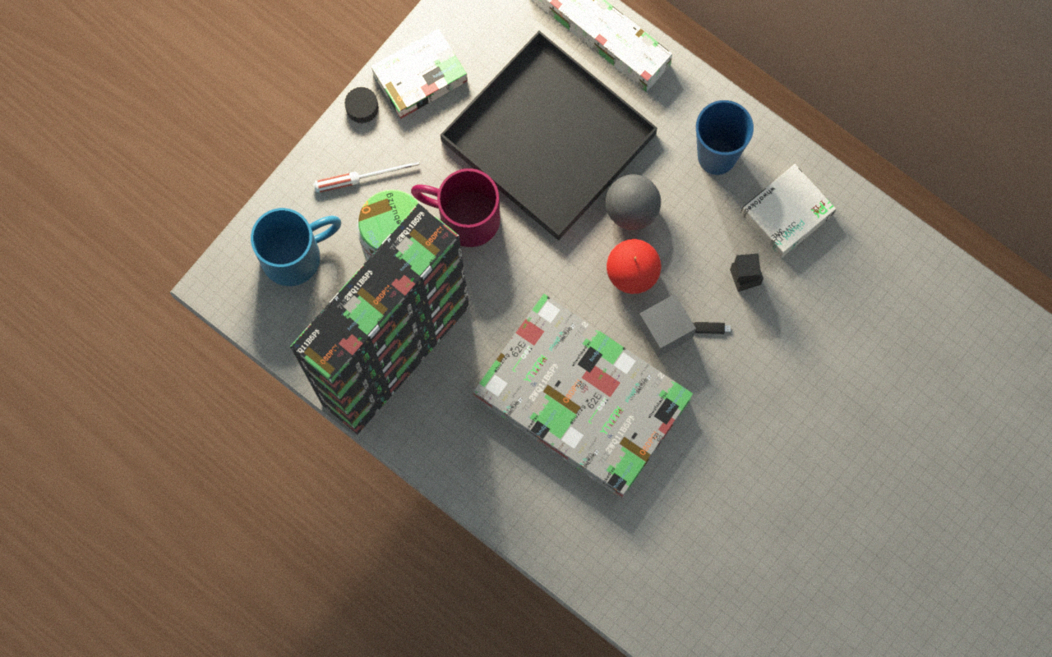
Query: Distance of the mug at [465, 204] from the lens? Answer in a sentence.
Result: The estimated depth of the mug at [465, 204] from the camera is 241 centimetres.
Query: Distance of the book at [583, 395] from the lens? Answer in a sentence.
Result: The estimated depth of the book at [583, 395] from the camera is 232 centimetres.
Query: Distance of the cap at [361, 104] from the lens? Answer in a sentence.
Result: The estimated depth of the cap at [361, 104] from the camera is 243 centimetres.
